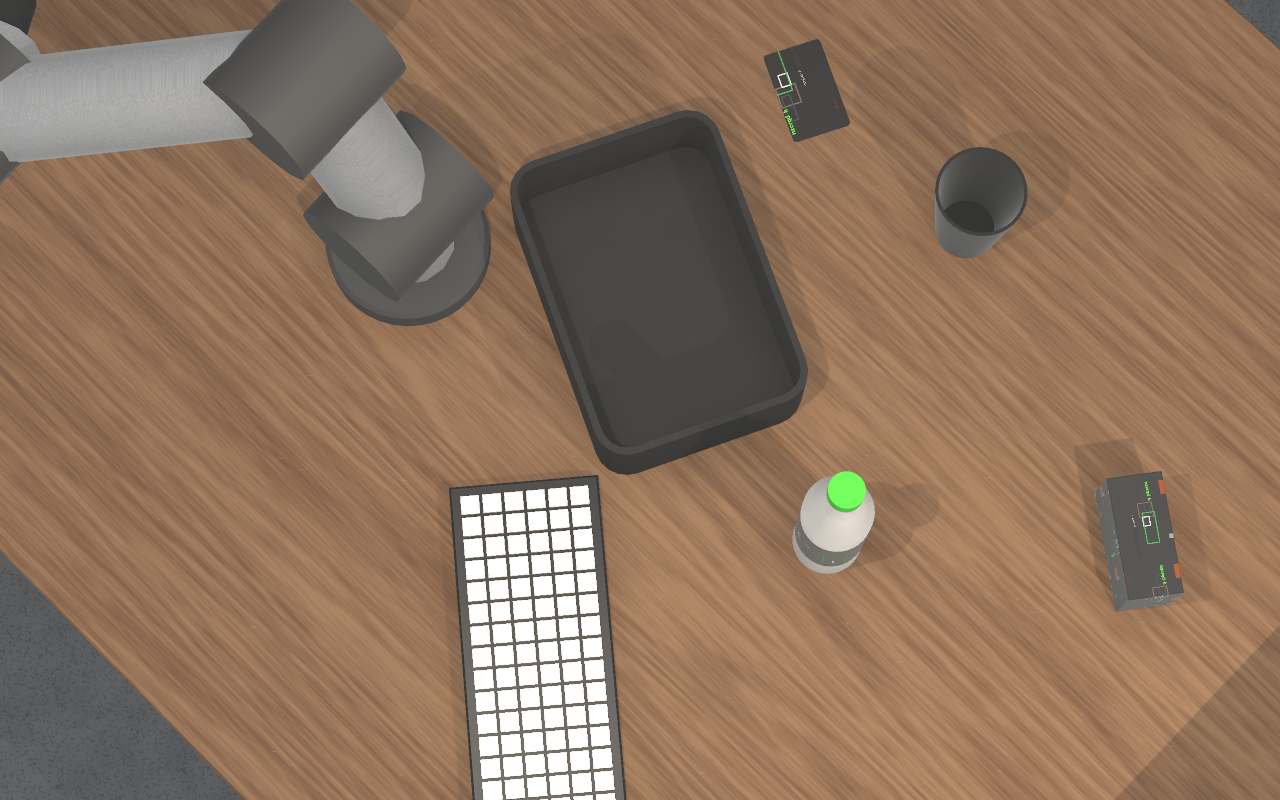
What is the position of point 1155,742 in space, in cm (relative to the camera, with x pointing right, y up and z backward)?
(44.1, -29.3, -247.9)

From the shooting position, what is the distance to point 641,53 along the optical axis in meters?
2.611

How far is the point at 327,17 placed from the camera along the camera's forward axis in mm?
2237

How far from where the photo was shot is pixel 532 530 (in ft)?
8.202

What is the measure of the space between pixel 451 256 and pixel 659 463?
0.843ft

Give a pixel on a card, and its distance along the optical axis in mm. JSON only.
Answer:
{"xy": [806, 90], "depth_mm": 2604}

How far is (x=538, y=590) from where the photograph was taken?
2.488 m

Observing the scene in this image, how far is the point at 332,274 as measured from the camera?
100.99 inches

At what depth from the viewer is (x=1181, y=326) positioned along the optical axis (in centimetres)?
255.9

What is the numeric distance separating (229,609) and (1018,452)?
0.700 meters

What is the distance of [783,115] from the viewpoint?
2599 mm

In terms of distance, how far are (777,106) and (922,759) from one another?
59.7 centimetres

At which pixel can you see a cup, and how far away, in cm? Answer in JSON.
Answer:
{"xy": [977, 200], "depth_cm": 257.3}

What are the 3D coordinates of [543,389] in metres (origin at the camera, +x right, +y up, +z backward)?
(-0.085, 0.009, -2.543)

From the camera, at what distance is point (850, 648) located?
2.495m

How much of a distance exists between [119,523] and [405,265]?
358 millimetres
